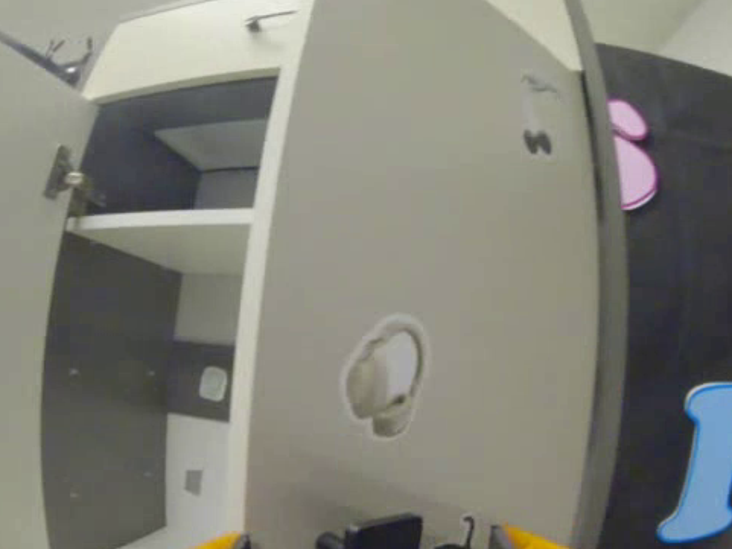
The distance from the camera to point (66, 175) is 42.5cm.
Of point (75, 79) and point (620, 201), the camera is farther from point (75, 79).
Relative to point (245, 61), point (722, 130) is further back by 25.5cm.
